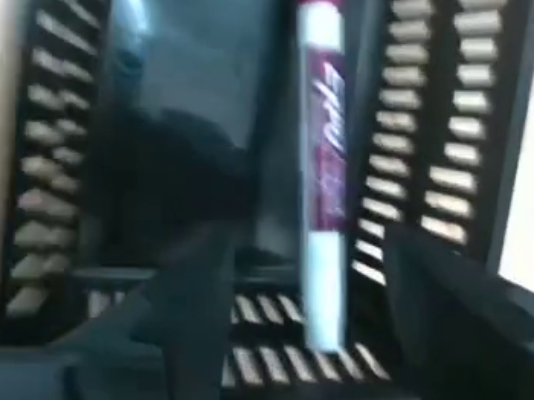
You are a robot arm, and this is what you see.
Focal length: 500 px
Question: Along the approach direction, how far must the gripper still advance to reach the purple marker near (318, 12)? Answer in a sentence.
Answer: The along-axis distance from the fingertips to the purple marker near (318, 12) works out to 0.040 metres.

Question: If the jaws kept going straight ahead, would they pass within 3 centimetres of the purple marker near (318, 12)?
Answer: No.

